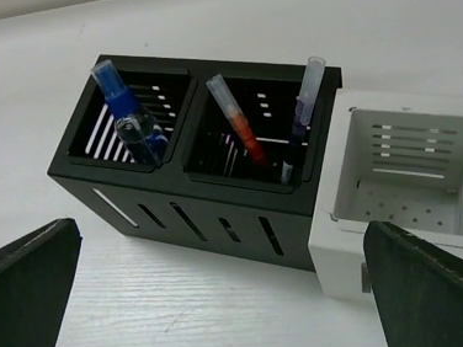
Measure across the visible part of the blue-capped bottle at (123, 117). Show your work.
Real size ~ 2.6 cm
Opposite edges: (114, 124), (141, 105)
Size in the image = sqrt((141 - 114)**2 + (124 - 105)**2) = 33 px
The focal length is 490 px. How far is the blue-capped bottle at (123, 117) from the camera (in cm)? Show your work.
Depth = focal length * real size / size in the image = 490 * 2.6 / 33 = 38.6 cm
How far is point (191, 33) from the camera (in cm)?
54.4
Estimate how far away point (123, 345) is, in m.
0.40
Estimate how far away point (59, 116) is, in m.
0.54
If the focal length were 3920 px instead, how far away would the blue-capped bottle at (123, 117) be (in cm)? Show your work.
Depth = focal length * real size / size in the image = 3920 * 2.6 / 33 = 308.8 cm
